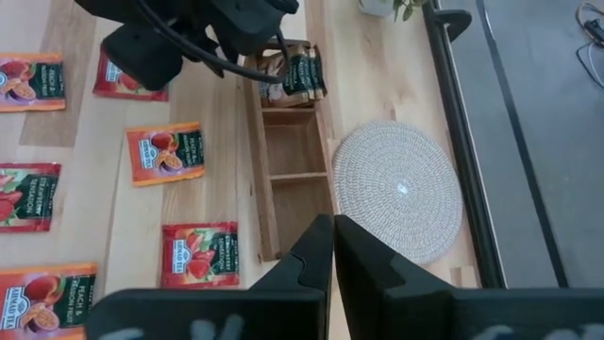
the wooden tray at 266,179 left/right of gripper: Left
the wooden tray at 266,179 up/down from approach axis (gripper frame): Down 6.1 centimeters
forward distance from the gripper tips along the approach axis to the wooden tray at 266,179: 19.4 centimeters
